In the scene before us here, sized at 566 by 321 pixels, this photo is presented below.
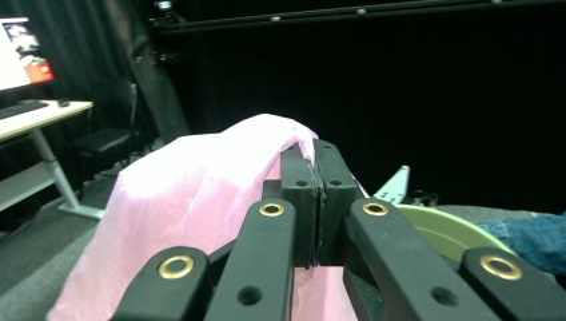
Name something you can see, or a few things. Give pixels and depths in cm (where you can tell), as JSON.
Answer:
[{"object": "monitor", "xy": [23, 54], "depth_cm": 166.1}, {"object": "bag", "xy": [180, 201]}]

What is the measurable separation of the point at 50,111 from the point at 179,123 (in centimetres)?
65.1

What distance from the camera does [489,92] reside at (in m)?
1.107

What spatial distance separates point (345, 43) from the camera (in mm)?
1166

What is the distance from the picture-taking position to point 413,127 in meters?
1.263

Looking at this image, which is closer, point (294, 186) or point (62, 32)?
point (294, 186)

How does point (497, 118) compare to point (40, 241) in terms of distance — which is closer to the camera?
point (497, 118)

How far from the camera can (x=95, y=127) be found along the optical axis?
2.161 m

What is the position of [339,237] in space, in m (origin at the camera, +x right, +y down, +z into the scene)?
(0.017, 0.023, 0.087)

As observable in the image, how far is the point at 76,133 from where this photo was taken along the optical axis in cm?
208.0

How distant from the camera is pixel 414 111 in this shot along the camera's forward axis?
122.5 centimetres

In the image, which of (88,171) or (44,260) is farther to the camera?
(88,171)

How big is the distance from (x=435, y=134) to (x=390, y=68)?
35.6cm

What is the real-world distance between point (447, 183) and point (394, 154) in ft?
0.971

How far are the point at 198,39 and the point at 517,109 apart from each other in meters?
1.386

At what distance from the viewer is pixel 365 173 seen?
4.750 feet

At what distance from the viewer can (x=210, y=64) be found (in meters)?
1.415

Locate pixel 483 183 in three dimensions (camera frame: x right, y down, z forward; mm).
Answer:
(928, 110, 1315)
